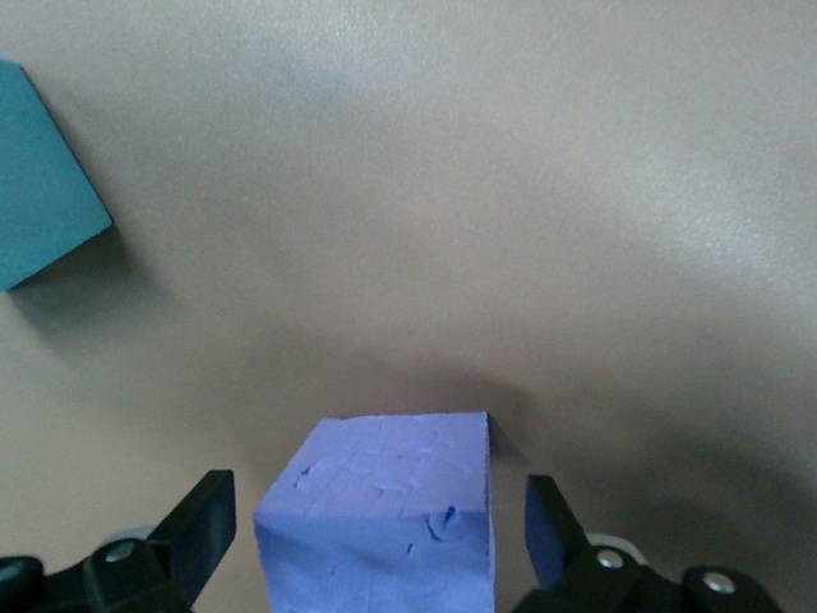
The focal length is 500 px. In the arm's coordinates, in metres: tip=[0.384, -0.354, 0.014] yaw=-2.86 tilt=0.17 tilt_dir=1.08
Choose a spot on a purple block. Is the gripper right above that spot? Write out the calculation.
Purple block: pixel (373, 522)
Going straight down, the gripper lands at: (381, 499)
Gap right in the picture ~ 0.007 m
Gap up in the picture ~ 0.019 m (as if seen from straight overhead; perspective puts the point's pixel below the landing spot)
Picture right, in the arm's axes = (cos(yaw), sin(yaw)) = (cos(-2.86), sin(-2.86)) = (-0.961, -0.278)
Picture up, in the arm's axes = (-sin(yaw), cos(yaw)) = (0.278, -0.961)
Move = gap right * picture right + gap up * picture up = 0.007 * (-0.961, -0.278) + 0.019 * (0.278, -0.961) = (-0.001, -0.020) m
Target = tip + move = (0.384, -0.354) + (-0.001, -0.020) = (0.383, -0.374) m
Length of the move = sqrt((-0.001)**2 + (-0.020)**2) = 0.02002 m
Lined up (within 0.02 m)? 0.02002 >= 0.02, so no
